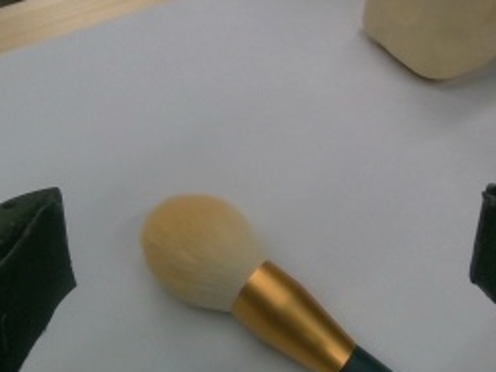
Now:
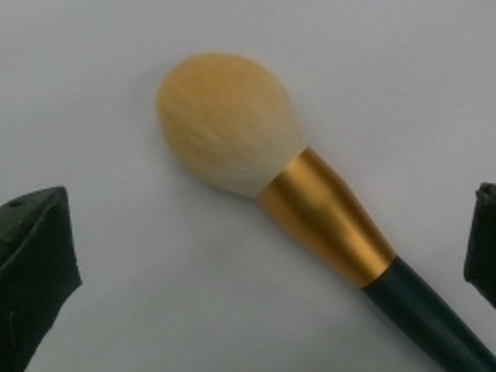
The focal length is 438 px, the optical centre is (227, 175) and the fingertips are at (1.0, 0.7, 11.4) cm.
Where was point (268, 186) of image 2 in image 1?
[238, 295]
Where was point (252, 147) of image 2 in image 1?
[220, 263]
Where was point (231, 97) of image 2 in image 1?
[200, 223]
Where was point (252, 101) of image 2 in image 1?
[217, 226]
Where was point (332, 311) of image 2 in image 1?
out of view
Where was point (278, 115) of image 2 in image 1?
[239, 235]
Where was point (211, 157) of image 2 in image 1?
[188, 276]
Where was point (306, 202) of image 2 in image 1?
[271, 304]
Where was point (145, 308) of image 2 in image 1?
out of view
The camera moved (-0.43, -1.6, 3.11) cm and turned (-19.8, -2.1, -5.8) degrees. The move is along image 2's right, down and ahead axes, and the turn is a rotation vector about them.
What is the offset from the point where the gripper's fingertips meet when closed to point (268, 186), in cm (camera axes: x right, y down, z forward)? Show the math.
In image 1: (238, 295)
Lens distortion: small
With the camera's turn undone = (238, 295) rotated by (19.8, 2.1, 5.8) degrees = (249, 142)
Shift in y = 142 − 186 = -44 px
Pixels from centre = 142 − 175 = -33 px
Depth = (focal length × move down − pixels from centre × move ahead) ÷ shift = (438 × (-1.6) − (-33) × 3.11) ÷ (-44) = (-700.8 − (-102.63)) ÷ (-44) = -598.17 ÷ (-44) = 13.6 cm
Right of the camera = (x − centre x) × depth ÷ focal length = (268 − 227) × 13.6 ÷ 438 = 1.3 cm
Down from the camera = (y − centre y) × depth ÷ focal length = (186 − 175) × 13.6 ÷ 438 = 0.3 cm
From the fingertips = (right, down, depth) − fingertips = (1.3, 0.3, 13.6) − (1.0, 0.7, 11.4) = (0.3, -0.4, 2.2) cm
Would closing now pinch that exact spot? no
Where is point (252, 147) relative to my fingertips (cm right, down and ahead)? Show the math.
In image 1: (220, 263)
Lens distortion: small
With the camera's turn undone = (220, 263) rotated by (19.8, 2.1, 5.8) degrees = (235, 110)
Shift in y = 110 − 147 = -37 px
Pixels from centre = 110 − 175 = -65 px
Depth = (focal length × move down − pixels from centre × move ahead) ÷ shift = (438 × (-1.6) − (-65) × 3.11) ÷ (-37) = (-700.8 − (-202.15)) ÷ (-37) = -498.65 ÷ (-37) = 13.5 cm
Right of the camera = (x − centre x) × depth ÷ focal length = (252 − 227) × 13.5 ÷ 438 = 0.8 cm
Down from the camera = (y − centre y) × depth ÷ focal length = (147 − 175) × 13.5 ÷ 438 = -0.9 cm
From the fingertips = (right, down, depth) − fingertips = (0.8, -0.9, 13.5) − (1.0, 0.7, 11.4) = (-0.2, -1.6, 2.1) cm
Would closing now pinch that exact spot? no
